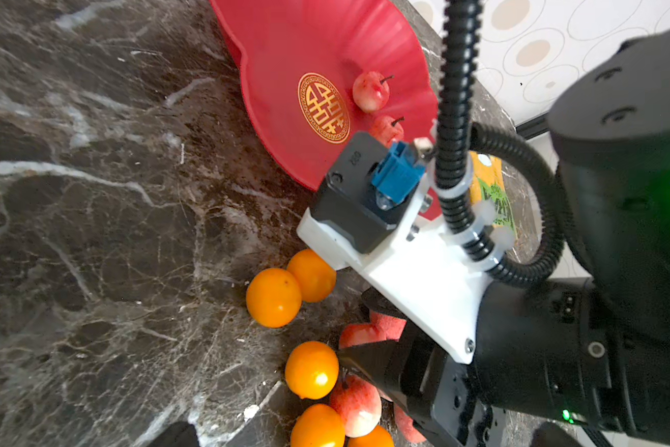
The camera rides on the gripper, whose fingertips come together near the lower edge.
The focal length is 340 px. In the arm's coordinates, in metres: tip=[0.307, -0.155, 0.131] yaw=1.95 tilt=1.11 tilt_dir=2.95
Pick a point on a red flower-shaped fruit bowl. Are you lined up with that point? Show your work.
Red flower-shaped fruit bowl: at (312, 23)
Spot straight below the gripper: (184, 419)
Error right in the image ≈ 0.050 m
Error up in the image ≈ 0.301 m
Image right, in the arm's axes = (cos(yaw), sin(yaw)) = (cos(1.95), sin(1.95)) = (-0.370, 0.929)
Image up, in the arm's axes = (-sin(yaw), cos(yaw)) = (-0.929, -0.370)
Move = error right · image right + error up · image up = 0.050 · (-0.370, 0.929) + 0.301 · (-0.929, -0.370) = (-0.298, -0.065) m
Goal = tip + move = (0.307, -0.155) + (-0.298, -0.065) = (0.009, -0.220) m
Distance to move = √((-0.298)² + (-0.065)²) = 0.305 m
Lined up (within 0.02 m)? 0.305 ≥ 0.02, so no
